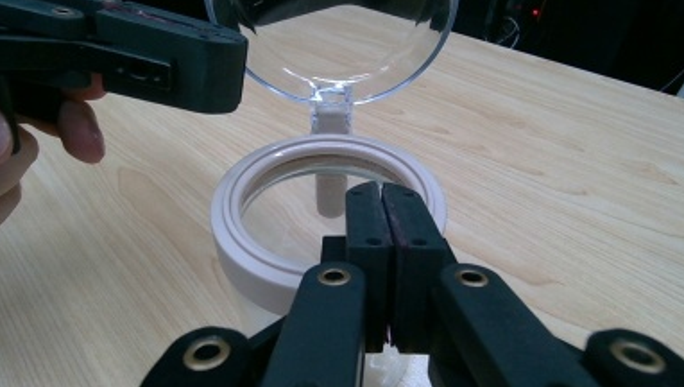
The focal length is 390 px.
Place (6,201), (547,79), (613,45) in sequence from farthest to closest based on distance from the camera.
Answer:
(613,45) > (547,79) > (6,201)

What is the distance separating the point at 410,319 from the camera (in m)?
0.08

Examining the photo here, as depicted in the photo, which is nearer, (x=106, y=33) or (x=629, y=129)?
(x=106, y=33)

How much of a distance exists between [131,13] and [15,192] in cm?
10.3

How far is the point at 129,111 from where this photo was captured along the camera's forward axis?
0.36 meters

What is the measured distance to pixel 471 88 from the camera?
1.338 ft

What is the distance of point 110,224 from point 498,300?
25.6 cm

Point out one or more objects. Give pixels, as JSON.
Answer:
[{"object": "lid", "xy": [344, 51]}, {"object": "pinkish-white ring", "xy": [235, 230]}]

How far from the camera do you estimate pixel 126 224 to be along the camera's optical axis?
0.25 meters

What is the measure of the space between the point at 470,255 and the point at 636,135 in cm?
23.1

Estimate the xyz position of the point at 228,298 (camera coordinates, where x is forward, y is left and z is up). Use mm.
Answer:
(208, 61, -56)

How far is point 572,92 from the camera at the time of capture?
40.5 cm

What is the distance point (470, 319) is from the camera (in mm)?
60

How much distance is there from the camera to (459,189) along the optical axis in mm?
281

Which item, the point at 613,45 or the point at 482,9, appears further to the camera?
the point at 482,9

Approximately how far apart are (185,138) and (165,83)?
0.23 m

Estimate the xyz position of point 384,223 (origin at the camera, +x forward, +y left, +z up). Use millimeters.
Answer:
(89, -10, -7)

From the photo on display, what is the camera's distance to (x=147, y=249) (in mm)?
234
